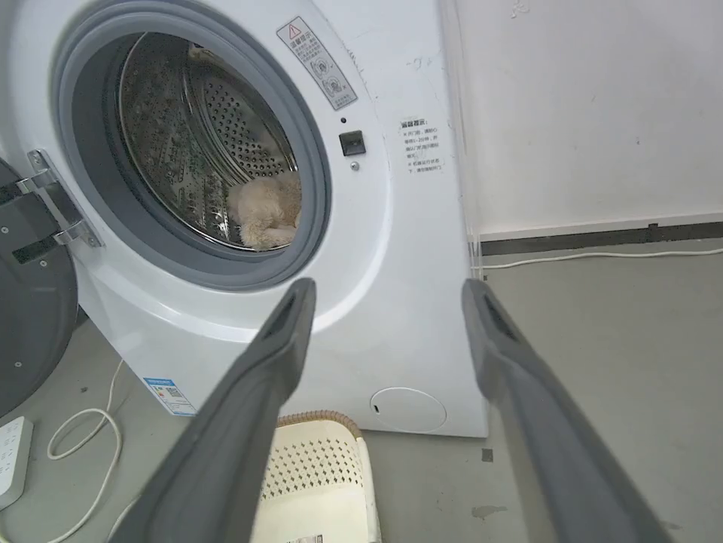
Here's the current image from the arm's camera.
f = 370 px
A string stretched from the spot at (x=189, y=472) to the white wall @ (x=652, y=97) would measure 974 millimeters.
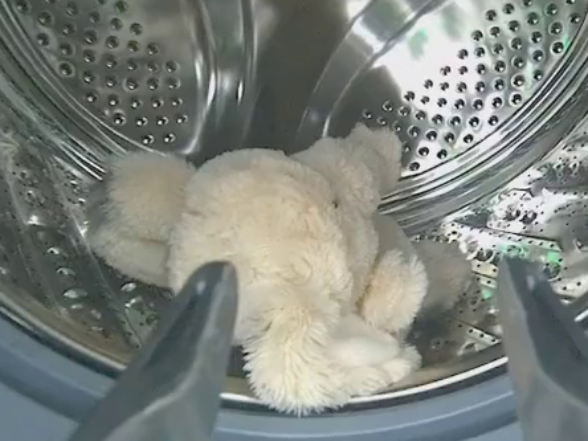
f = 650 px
A string stretched from the spot at (x=289, y=439) to the spot at (x=448, y=419) would measure 75 millimeters.
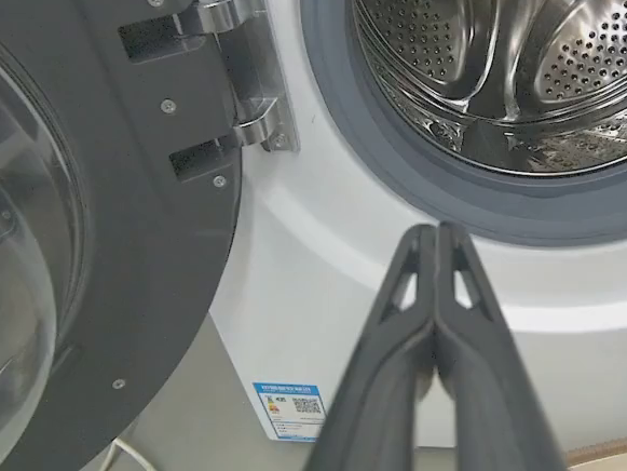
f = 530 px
A string stretched from the spot at (x=518, y=307) to the spot at (x=271, y=159) would measure 247 millimeters.
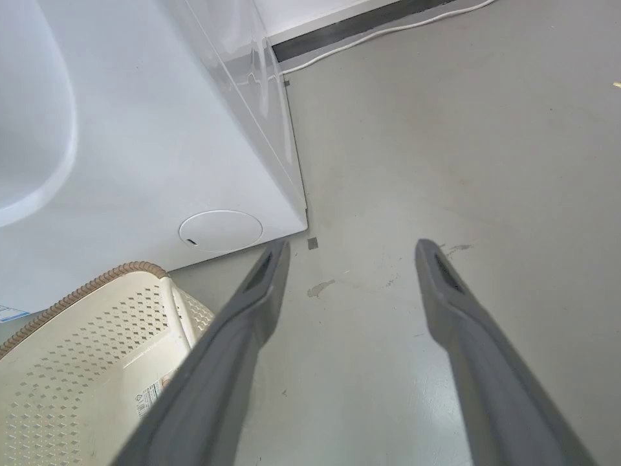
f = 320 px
A string stretched from the spot at (x=425, y=166) to the washing machine @ (x=125, y=130) would measure 462 millimeters.
